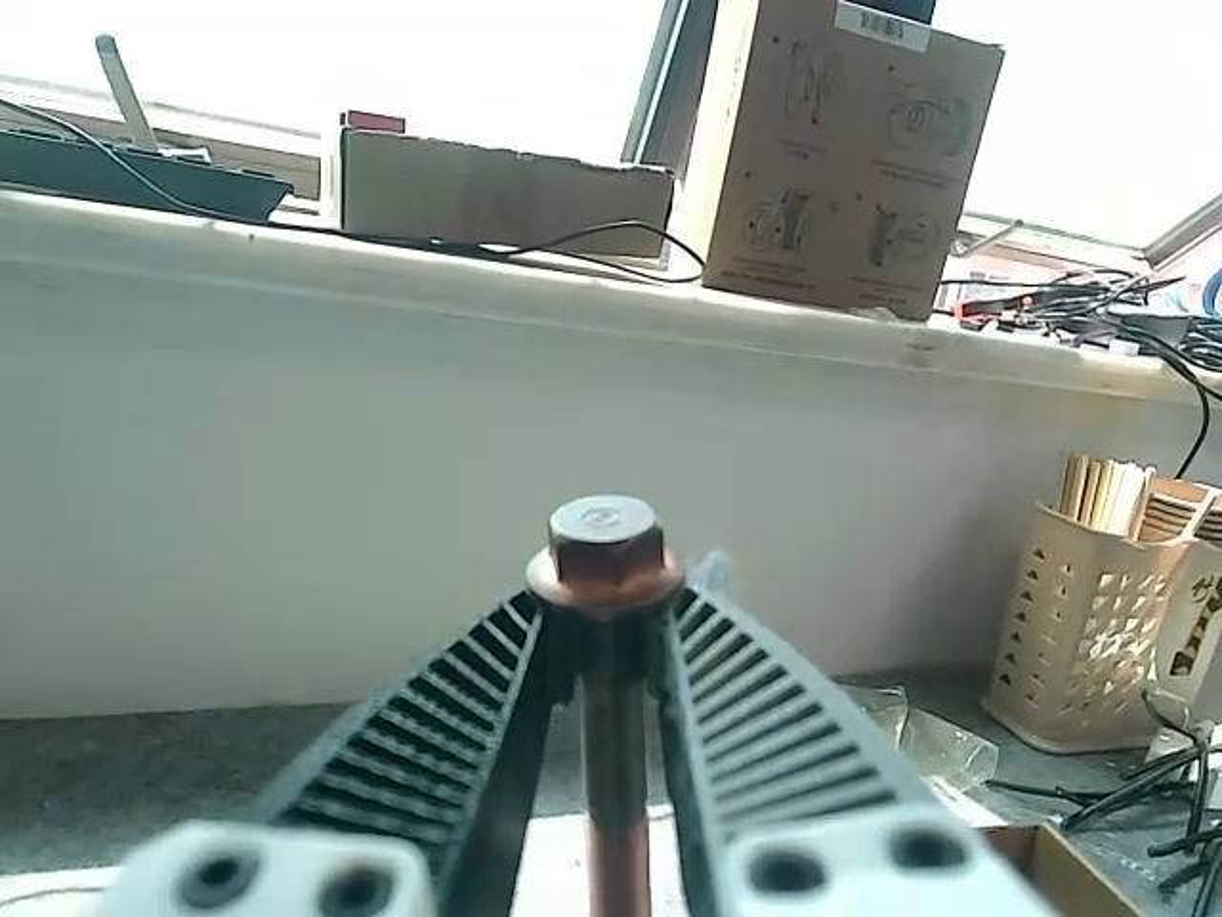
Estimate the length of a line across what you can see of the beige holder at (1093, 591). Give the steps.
Real span ≈ 15.1 cm
Edges: (1059, 752), (1113, 535)
Span in the image = √((1113 - 1059)² + (752 - 535)²) = 224 px
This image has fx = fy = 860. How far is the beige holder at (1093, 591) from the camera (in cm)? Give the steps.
Distance from the camera = focal length · real span / span in the image = 860 · 15.1 / 224 = 58.0 cm
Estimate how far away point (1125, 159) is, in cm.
121.9
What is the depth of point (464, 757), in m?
0.09
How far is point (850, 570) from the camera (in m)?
0.62
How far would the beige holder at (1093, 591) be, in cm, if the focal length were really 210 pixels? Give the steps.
Distance from the camera = focal length · real span / span in the image = 210 · 15.1 / 224 = 14.2 cm
